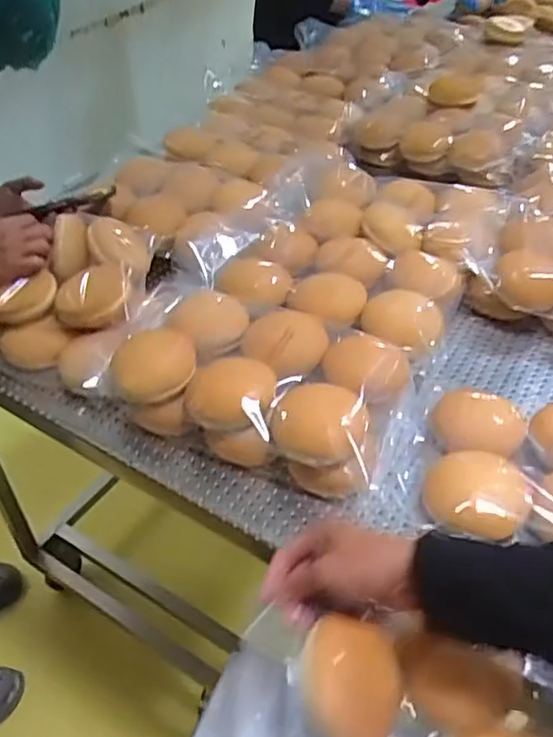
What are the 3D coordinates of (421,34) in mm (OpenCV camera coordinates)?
(330, -761, 1465)

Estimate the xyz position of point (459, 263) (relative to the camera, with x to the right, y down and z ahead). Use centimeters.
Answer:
(24.6, -14.1, 85.9)

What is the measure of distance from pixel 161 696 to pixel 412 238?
99.7cm

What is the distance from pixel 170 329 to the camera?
0.729 m

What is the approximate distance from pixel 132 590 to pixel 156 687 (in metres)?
0.193

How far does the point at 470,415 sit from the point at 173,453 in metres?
0.327

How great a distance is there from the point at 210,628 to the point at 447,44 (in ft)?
4.473

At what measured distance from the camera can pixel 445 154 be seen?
44.20 inches

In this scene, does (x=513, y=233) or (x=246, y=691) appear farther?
(x=513, y=233)

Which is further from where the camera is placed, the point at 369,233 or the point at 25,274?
the point at 369,233

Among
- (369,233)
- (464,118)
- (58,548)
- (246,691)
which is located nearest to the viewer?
(246,691)

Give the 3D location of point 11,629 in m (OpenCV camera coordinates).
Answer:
(-0.577, 0.569, 1.360)

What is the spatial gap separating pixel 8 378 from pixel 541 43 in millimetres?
1347

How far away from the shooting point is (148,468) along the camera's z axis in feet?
2.213

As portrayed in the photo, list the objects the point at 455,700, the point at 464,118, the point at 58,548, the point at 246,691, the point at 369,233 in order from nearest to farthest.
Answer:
1. the point at 455,700
2. the point at 246,691
3. the point at 369,233
4. the point at 464,118
5. the point at 58,548

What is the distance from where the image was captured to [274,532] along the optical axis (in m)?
0.617

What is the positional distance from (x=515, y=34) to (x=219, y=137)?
81.7 centimetres

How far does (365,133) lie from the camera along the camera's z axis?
45.84 inches

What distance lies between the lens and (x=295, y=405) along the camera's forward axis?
0.663 meters

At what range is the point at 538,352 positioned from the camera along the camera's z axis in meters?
0.813

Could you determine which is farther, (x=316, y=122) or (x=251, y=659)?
(x=316, y=122)

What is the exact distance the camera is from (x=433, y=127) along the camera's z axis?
113.6 cm

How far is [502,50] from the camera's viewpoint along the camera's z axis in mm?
1408
